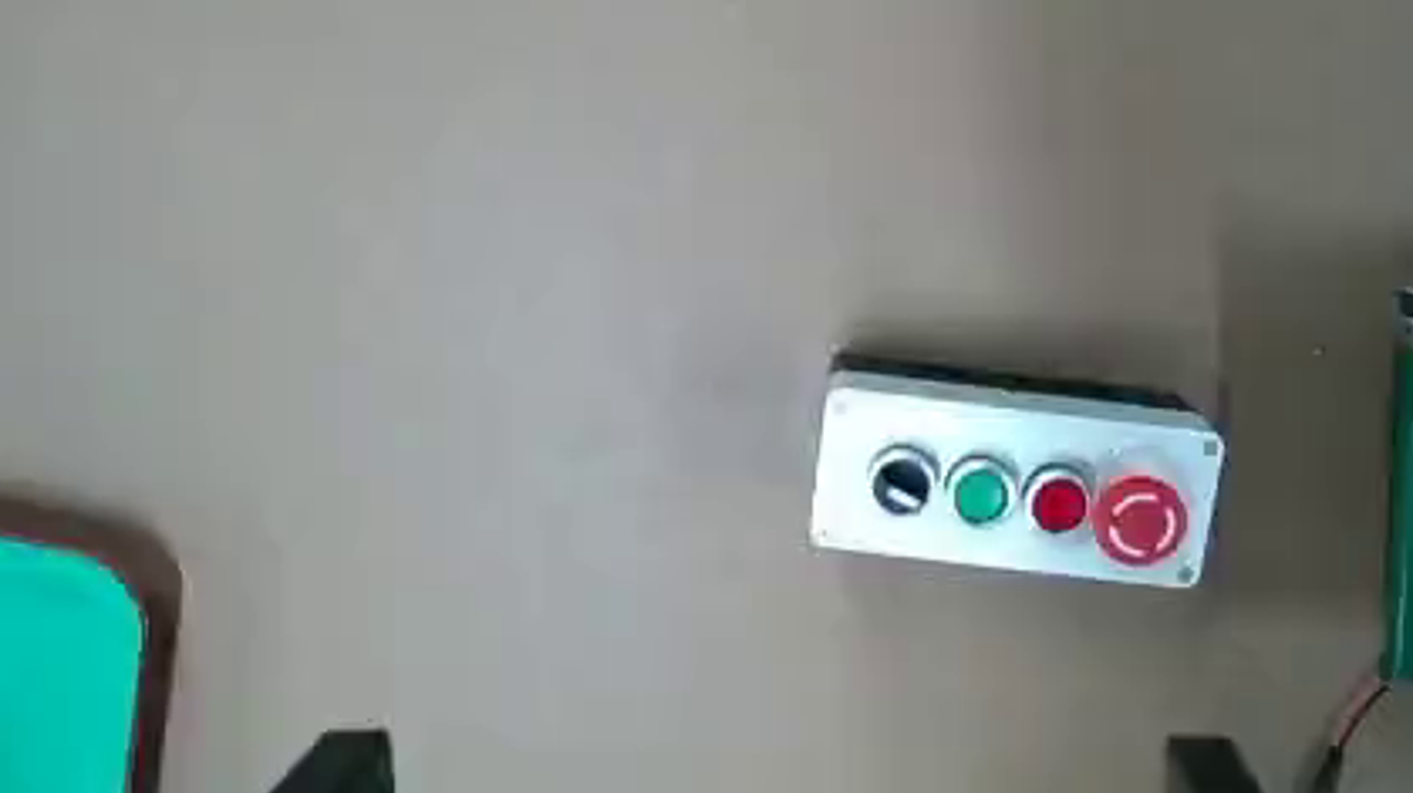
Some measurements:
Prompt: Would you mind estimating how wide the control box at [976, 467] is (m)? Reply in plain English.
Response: The breadth of the control box at [976, 467] is about 0.084 m.

